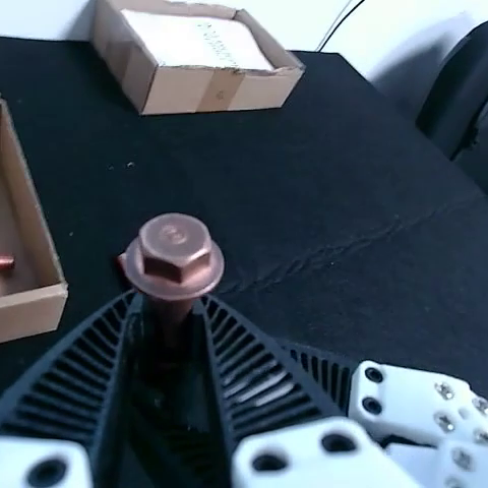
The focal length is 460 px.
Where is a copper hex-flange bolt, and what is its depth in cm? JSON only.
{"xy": [171, 255], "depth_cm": 9.8}
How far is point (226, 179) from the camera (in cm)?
44.3
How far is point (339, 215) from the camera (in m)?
0.469
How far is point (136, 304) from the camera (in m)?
0.115
